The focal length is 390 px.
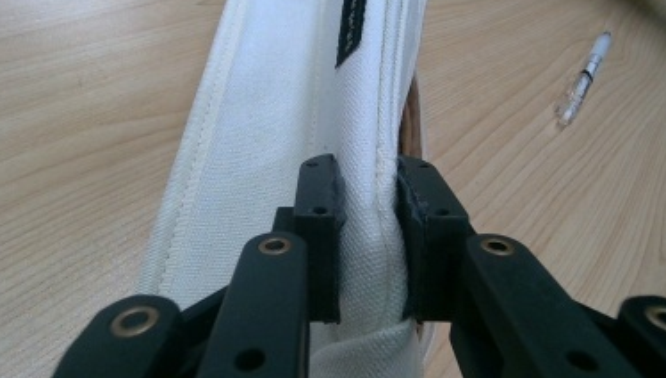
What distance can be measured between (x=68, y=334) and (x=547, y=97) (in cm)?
30.4

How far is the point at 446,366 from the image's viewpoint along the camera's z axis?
6.27 inches

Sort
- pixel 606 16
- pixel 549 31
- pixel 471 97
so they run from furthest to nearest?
pixel 606 16 > pixel 549 31 > pixel 471 97

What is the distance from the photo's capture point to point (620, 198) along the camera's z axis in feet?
0.78

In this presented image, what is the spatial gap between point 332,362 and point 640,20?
46.5 cm

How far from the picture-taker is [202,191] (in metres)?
0.17

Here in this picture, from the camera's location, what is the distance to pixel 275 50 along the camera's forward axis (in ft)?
0.69

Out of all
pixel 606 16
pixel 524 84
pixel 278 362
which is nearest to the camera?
pixel 278 362

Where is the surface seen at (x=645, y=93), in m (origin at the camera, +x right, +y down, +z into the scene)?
(0.256, -0.078, 0.310)

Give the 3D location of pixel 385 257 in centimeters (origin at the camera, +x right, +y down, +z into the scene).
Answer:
(1.3, 1.6, 9.2)

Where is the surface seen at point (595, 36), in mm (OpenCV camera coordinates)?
(233, -135, 337)

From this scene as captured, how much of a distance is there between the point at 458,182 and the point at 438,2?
0.17 m

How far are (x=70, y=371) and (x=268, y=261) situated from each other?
32 millimetres

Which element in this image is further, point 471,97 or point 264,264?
point 471,97

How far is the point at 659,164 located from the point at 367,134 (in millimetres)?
273

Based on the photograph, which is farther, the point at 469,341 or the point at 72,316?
the point at 72,316

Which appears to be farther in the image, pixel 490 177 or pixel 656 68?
pixel 656 68

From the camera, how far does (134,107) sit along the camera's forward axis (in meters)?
0.18

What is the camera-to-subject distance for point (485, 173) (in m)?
0.22

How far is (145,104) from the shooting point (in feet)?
0.61

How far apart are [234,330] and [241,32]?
191mm

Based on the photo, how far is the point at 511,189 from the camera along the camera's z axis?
21.8 cm

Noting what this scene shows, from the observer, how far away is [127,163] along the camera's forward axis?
16.9 cm
